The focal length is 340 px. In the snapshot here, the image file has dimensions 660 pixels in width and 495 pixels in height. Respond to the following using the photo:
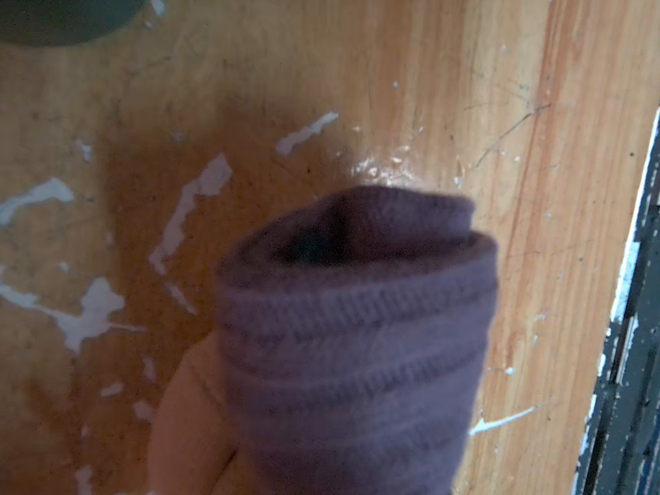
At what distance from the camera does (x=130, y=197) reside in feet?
0.280

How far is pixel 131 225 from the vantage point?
0.087m

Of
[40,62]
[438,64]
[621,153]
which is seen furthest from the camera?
[621,153]

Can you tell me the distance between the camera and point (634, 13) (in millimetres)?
115

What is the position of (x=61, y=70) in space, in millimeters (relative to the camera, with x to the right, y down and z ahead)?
(-55, -35, 77)

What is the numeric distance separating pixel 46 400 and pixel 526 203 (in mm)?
150

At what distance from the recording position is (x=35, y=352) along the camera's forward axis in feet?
0.285

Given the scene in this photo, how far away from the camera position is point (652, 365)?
16.8 cm

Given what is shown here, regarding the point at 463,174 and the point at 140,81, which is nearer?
the point at 140,81

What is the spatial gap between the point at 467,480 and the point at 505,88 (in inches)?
5.63

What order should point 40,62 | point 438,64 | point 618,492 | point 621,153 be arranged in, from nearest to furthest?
point 40,62 < point 438,64 < point 621,153 < point 618,492

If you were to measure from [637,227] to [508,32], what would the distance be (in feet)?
0.361

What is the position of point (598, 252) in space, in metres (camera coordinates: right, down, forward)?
(0.115, 0.002, 0.134)

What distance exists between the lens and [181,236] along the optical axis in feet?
0.295

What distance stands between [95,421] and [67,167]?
5.9 centimetres

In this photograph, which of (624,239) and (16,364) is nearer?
(16,364)

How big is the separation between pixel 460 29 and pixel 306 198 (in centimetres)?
6.6

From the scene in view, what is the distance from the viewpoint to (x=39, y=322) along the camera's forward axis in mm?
86

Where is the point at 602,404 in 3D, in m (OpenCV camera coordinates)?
(0.140, 0.075, 0.162)

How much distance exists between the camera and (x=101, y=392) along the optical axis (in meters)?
0.092

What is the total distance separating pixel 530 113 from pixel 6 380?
0.528ft

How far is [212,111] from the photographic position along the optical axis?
86mm

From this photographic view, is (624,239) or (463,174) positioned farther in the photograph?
(624,239)
